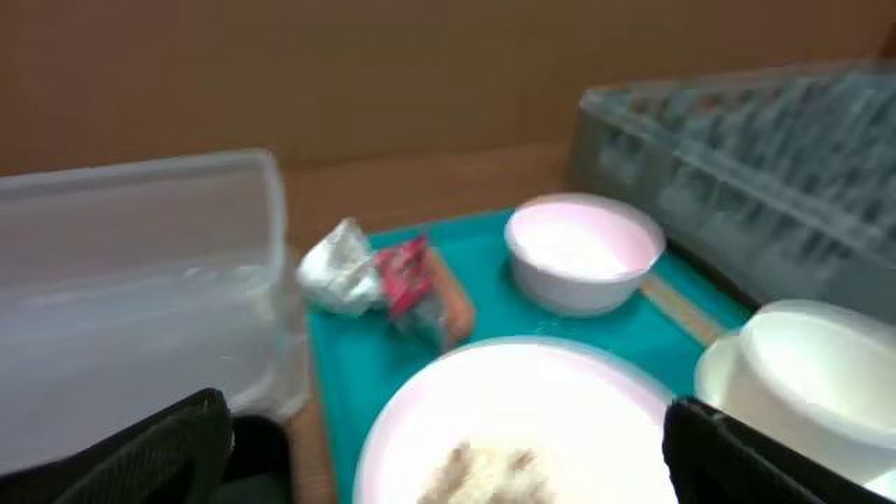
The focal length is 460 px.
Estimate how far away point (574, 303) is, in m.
0.345
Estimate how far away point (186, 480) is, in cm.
8.2
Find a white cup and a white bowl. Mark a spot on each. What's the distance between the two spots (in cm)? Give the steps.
White cup: pixel (798, 377), depth ≈ 24.7 cm
White bowl: pixel (585, 244), depth ≈ 40.5 cm
Gap in the image plane ≈ 10.4 cm
Depth gap = 40.5 - 24.7 = 15.8 cm
Straight-line distance = √(gap in the image plane² + depth gap²) = √(10.4² + 15.8²) = 18.9 cm
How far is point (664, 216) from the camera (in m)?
0.412
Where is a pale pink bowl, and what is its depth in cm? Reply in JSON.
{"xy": [539, 392], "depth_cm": 27.6}
